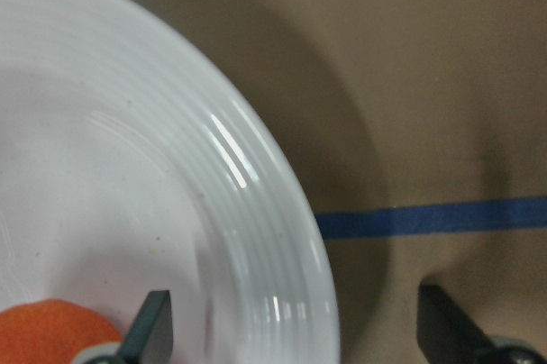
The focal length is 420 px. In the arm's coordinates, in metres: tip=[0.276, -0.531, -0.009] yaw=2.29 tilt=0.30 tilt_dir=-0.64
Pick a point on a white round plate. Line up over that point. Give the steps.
White round plate: at (129, 177)
Going straight down, the gripper lands at: (292, 301)
Offset right in the picture ~ -0.057 m
Offset up in the picture ~ 0.050 m
Picture right, in the arm's axes = (cos(yaw), sin(yaw)) = (cos(2.29), sin(2.29)) = (-0.659, 0.752)
Picture up, in the arm's axes = (-sin(yaw), cos(yaw)) = (-0.752, -0.659)
Move = offset right * picture right + offset up * picture up = -0.057 * (-0.659, 0.752) + 0.050 * (-0.752, -0.659) = (0.000, -0.076) m
New position = tip + move = (0.276, -0.531) + (0.000, -0.076) = (0.276, -0.607) m
Distance to move = sqrt(0.000**2 + (-0.076)**2) = 0.076 m
Lined up already (within 0.02 m)? 0.076 >= 0.02, so no
